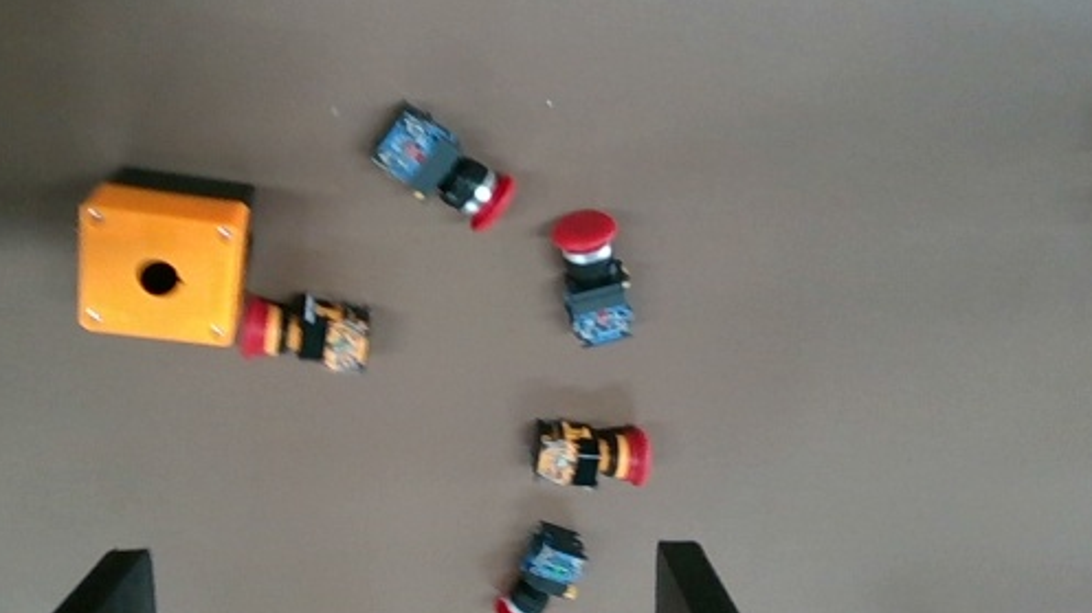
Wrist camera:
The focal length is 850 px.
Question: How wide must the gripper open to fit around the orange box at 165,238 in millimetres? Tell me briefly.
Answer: About 83 mm, judging by the image.

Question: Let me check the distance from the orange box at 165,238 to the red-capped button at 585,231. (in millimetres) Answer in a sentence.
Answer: I'd say 230 mm.

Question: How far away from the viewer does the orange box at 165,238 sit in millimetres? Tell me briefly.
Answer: Maybe 434 mm.

